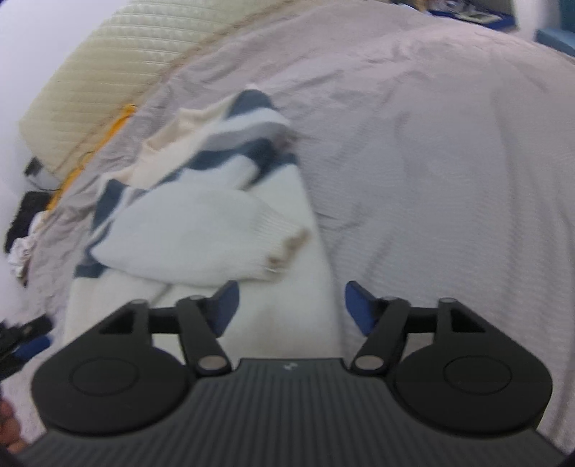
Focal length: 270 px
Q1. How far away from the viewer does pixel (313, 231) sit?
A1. ~0.246 metres.

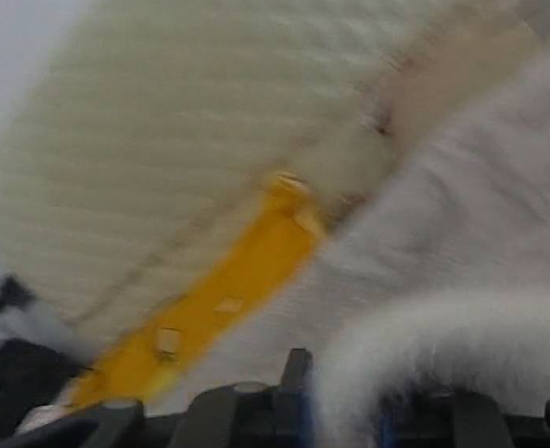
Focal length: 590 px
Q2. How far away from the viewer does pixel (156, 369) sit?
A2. ~0.986 metres.

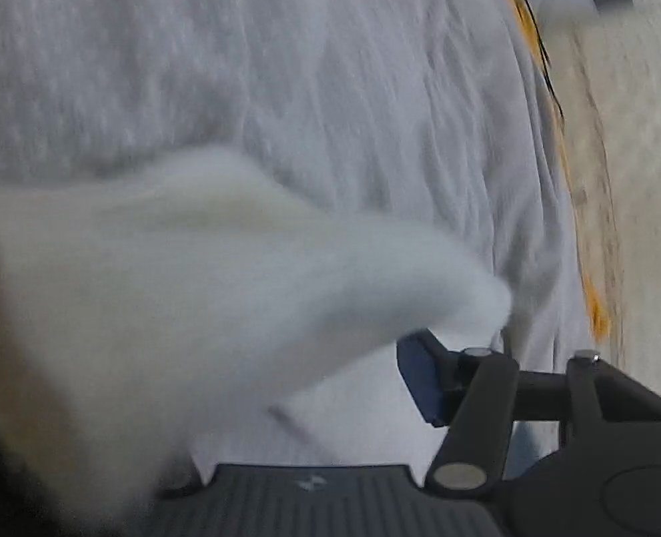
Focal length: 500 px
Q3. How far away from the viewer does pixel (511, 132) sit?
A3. ~0.507 metres.

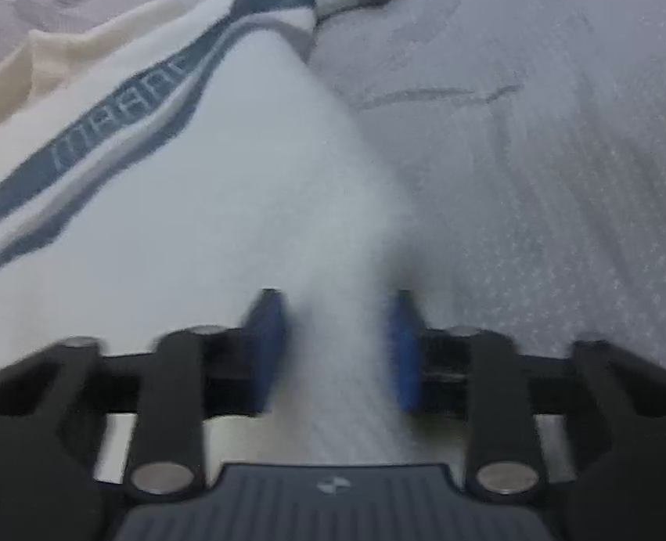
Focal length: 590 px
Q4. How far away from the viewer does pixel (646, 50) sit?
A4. ~0.257 metres.

